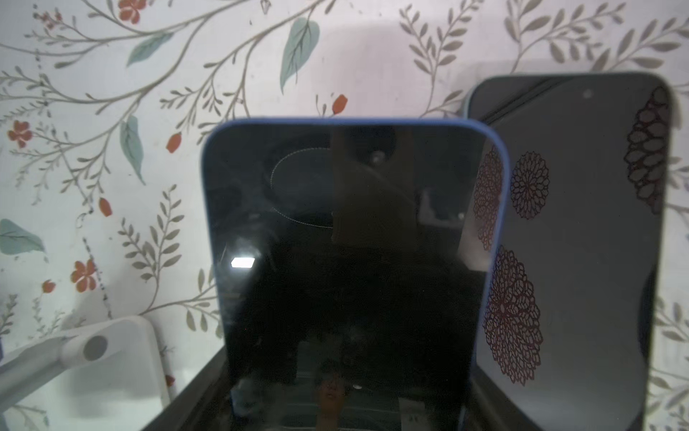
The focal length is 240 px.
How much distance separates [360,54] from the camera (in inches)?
4.30

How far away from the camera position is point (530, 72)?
3.98 inches

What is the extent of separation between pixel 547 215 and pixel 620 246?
2.8 cm

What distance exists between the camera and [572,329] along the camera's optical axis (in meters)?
0.09

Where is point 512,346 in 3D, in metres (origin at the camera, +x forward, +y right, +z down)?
(0.097, 0.068, 0.052)

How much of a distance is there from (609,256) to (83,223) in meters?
0.24

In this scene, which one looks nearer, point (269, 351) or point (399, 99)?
point (269, 351)

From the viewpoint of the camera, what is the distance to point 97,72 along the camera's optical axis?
0.410 ft

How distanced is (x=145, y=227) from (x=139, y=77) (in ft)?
0.23

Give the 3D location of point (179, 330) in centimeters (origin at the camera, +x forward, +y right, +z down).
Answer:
(12.2, -8.3, 5.8)

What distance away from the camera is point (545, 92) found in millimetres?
92

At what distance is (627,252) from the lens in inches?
3.56

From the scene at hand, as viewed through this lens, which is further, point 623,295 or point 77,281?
point 77,281

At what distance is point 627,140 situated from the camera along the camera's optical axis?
0.09 m

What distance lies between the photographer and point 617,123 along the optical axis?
0.294 ft

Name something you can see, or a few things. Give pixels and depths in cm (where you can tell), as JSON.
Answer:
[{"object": "blue-cased phone", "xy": [354, 243]}, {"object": "grey phone", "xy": [582, 230], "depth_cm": 9.2}]

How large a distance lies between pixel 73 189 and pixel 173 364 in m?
0.10
